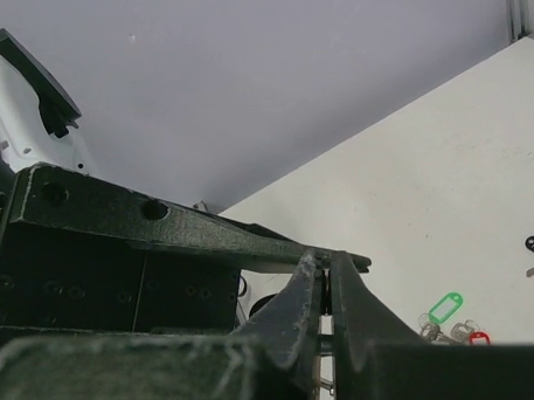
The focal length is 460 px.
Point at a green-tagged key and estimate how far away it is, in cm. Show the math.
Location: (451, 302)
Edges: (432, 321), (458, 295)
Apparent size = √((458 − 432)² + (321 − 295)²) = 37 px
Physical size ≈ 4.6 cm
Depth = focal length × physical size ÷ apparent size = 460 × 4.6 ÷ 37 = 57.2 cm
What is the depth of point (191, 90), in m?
0.741
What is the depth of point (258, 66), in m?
0.765
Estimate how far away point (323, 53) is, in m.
0.799
